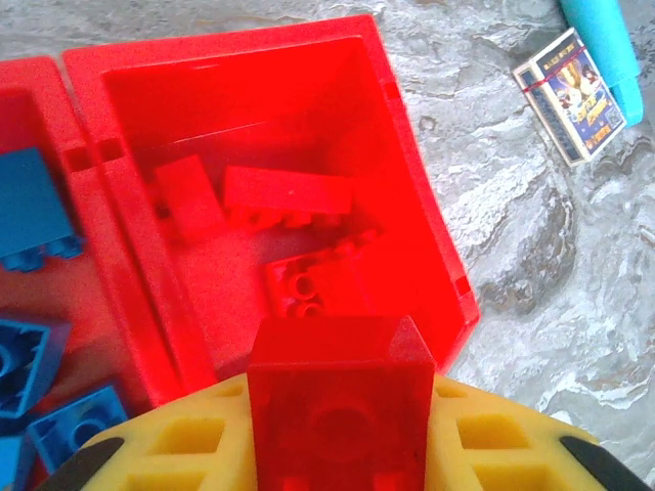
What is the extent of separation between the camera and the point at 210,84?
0.157m

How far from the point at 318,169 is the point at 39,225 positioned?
13.5cm

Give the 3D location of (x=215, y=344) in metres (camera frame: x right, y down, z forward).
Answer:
(-0.060, 0.050, 0.204)

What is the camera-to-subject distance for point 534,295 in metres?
0.291

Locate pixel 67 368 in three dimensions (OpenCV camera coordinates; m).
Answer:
(-0.122, 0.056, 0.182)

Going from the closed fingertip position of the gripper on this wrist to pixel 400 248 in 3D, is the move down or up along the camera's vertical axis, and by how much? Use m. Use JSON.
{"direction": "up", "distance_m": 0.034}

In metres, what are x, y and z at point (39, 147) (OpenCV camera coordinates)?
(-0.117, -0.039, 0.158)

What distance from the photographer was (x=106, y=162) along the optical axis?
5.01 inches

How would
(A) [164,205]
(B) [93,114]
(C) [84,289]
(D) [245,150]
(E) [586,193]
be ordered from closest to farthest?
1. (B) [93,114]
2. (A) [164,205]
3. (C) [84,289]
4. (D) [245,150]
5. (E) [586,193]

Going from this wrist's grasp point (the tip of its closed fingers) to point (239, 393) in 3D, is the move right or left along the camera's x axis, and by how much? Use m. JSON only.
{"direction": "left", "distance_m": 0.020}

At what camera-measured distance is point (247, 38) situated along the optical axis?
14.9 cm

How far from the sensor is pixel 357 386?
2.63 inches

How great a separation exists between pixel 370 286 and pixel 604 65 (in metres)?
0.285

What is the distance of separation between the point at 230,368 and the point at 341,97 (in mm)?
145

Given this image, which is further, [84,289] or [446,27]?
[446,27]

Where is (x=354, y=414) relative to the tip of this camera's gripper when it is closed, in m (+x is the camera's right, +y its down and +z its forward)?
(0.002, -0.006, -0.025)

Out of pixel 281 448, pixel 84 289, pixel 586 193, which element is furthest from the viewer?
pixel 586 193

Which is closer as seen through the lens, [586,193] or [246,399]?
[246,399]

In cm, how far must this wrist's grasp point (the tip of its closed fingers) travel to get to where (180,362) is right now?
6.2

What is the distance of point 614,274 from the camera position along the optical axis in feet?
1.060

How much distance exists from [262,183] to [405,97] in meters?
0.132

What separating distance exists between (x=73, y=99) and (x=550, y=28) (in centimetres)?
35.1

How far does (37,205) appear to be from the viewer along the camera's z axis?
157 mm

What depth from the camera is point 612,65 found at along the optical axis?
310 millimetres

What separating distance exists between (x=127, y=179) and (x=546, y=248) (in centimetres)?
28.4

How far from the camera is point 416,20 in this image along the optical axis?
0.904ft

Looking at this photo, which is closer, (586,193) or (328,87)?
(328,87)
